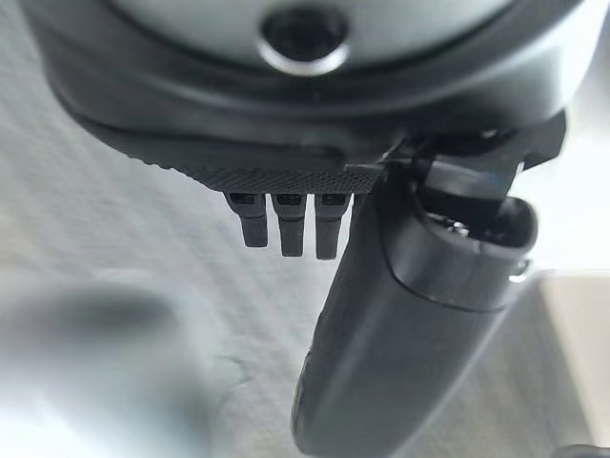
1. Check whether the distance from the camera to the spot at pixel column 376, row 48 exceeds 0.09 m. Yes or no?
No.
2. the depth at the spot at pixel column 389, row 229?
0.071 m.
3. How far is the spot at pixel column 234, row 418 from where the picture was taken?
0.637 m.
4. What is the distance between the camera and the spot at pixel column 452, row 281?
0.069 m.
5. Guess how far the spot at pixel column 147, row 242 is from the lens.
0.560 m.
